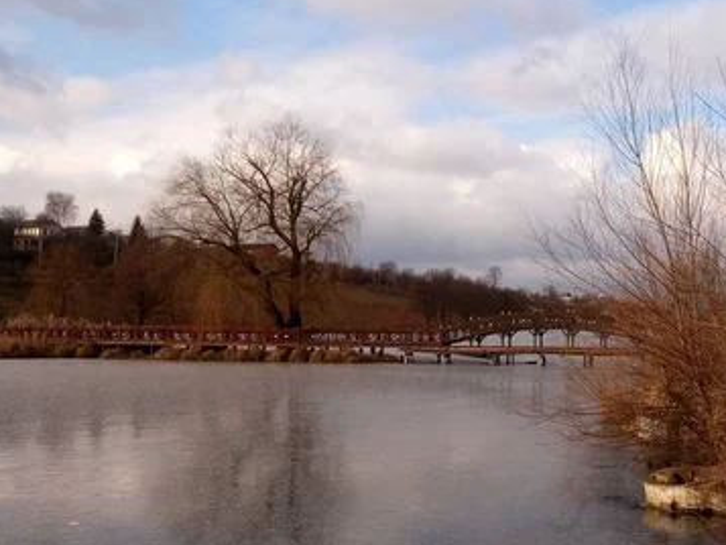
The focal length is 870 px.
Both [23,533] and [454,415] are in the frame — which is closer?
[23,533]

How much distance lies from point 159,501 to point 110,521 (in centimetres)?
86

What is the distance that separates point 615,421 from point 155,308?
4785 cm

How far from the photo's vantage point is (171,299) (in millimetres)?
53901

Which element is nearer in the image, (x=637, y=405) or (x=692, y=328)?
(x=692, y=328)

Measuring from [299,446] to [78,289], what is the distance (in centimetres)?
4993

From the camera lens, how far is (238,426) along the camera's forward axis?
1479cm

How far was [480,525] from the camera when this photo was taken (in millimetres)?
7632

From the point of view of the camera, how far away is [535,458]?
463 inches

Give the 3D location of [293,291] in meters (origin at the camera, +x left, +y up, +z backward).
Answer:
(3.33, -0.99, -43.42)

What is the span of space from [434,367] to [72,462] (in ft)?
91.5

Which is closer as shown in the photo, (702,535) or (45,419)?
(702,535)

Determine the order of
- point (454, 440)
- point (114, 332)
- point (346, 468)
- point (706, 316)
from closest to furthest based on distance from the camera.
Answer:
point (706, 316) < point (346, 468) < point (454, 440) < point (114, 332)

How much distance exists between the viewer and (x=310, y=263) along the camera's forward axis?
43.7 metres

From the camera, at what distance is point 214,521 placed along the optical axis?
7734 mm

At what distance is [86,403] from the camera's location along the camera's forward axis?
60.8 ft

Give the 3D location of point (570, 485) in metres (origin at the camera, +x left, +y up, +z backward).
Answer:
(-2.41, -2.48, -9.82)

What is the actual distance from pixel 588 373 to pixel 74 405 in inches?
406

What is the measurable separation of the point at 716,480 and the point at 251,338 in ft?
113

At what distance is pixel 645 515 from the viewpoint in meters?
8.18

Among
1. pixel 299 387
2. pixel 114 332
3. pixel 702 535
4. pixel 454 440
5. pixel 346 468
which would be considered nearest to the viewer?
pixel 702 535

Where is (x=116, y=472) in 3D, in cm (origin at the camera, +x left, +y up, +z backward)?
(276, -228, -1008)

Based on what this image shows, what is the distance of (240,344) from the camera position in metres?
41.4
